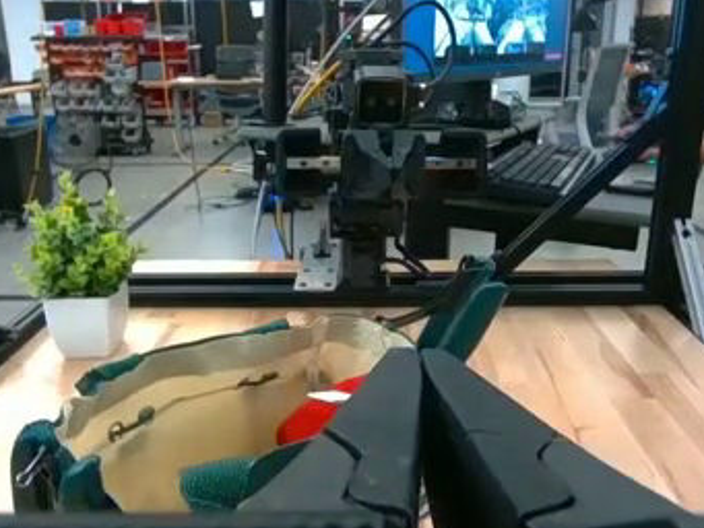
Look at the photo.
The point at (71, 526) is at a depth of 3.6 centimeters.
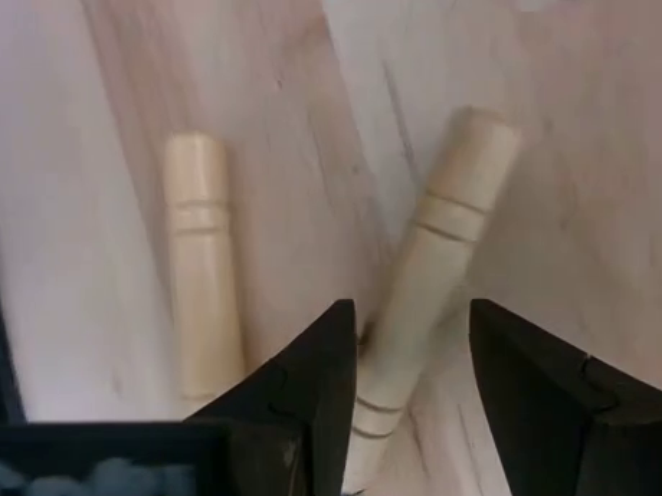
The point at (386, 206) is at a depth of 11.8 centimeters.
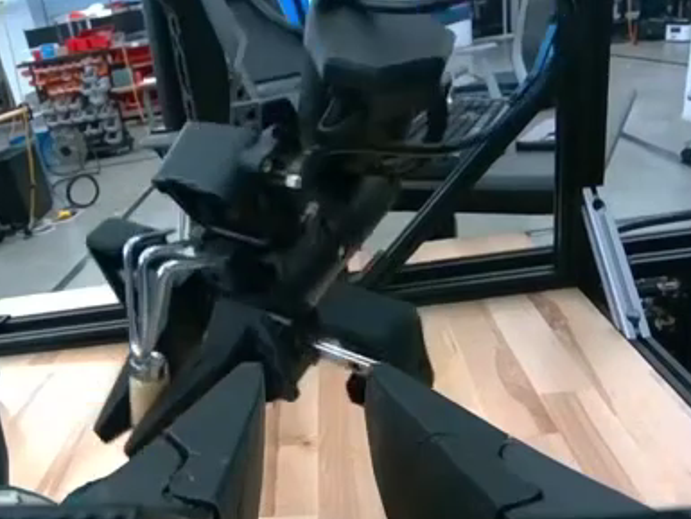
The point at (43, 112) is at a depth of 470.6 centimeters.
